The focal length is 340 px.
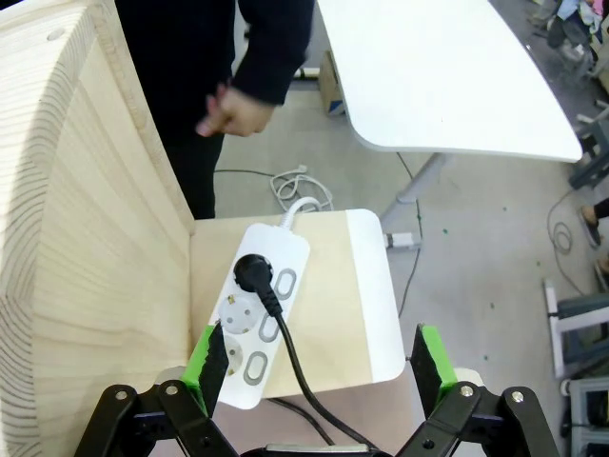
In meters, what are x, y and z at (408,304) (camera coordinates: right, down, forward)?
(0.423, 0.273, 1.350)

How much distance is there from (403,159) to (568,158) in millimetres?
1027

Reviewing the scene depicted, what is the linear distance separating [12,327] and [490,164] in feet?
6.57

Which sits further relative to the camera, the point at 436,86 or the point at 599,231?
the point at 599,231

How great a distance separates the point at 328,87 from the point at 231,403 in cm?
154.4

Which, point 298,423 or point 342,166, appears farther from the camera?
point 342,166

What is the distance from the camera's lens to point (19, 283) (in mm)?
71

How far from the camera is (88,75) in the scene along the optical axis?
4.32 inches

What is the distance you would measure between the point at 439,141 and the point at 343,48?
253mm

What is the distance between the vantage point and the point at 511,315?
4.566 feet

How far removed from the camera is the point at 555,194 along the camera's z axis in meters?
1.70

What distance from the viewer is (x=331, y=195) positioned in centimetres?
146.2

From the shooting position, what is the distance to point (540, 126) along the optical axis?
606 mm

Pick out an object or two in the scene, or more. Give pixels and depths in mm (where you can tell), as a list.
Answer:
- cord (295, 367)
- black plug (255, 270): 270 mm

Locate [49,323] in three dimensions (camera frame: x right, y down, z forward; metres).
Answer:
(-0.081, 0.027, 0.086)

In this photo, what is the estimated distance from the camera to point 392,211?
3.433 feet

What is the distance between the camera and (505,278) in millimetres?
1454

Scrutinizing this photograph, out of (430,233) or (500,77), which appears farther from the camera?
(430,233)
